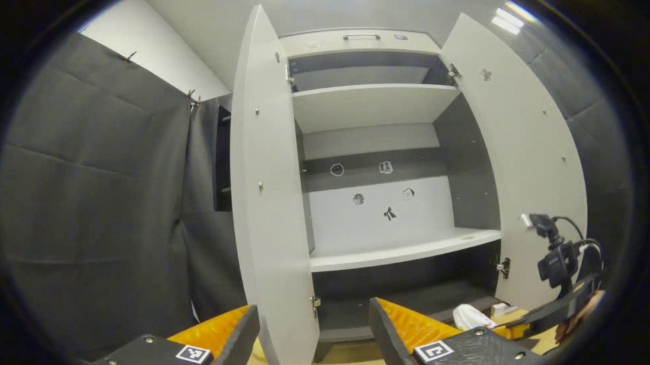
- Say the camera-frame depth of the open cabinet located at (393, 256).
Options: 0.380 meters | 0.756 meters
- 0.380 meters
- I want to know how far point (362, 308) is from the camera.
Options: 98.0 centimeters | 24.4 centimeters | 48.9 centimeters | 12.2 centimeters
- 48.9 centimeters
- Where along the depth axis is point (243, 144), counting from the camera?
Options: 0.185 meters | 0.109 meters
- 0.185 meters
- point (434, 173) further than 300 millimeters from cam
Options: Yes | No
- Yes
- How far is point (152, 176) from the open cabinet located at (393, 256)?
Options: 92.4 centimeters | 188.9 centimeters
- 92.4 centimeters
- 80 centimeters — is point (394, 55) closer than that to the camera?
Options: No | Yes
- Yes
